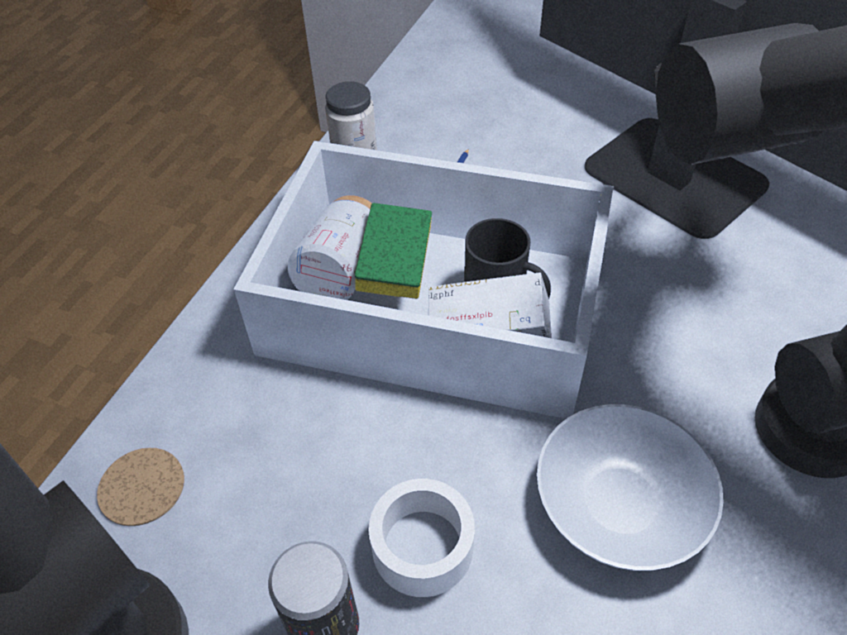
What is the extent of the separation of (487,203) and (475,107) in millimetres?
312

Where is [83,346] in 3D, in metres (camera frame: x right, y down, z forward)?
(-0.863, 0.072, 2.000)

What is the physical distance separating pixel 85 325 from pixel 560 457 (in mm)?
1592

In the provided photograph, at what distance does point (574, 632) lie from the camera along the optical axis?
2.406ft

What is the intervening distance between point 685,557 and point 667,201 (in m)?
0.531

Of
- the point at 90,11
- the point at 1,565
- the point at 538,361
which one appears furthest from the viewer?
the point at 90,11

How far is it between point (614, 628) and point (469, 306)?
35.4 centimetres

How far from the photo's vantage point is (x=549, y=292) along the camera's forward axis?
3.005 ft

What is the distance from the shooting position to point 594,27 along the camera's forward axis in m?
1.085

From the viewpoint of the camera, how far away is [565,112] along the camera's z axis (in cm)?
123.4

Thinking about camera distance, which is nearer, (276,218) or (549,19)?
(276,218)

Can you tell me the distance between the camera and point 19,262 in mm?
2192

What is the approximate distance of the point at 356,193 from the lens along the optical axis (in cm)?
104.4

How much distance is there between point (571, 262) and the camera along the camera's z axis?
102.7 cm

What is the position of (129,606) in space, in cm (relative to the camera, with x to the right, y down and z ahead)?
(-25.1, 24.7, 67.4)

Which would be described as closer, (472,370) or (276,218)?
(472,370)

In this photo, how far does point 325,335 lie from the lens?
87.5 cm
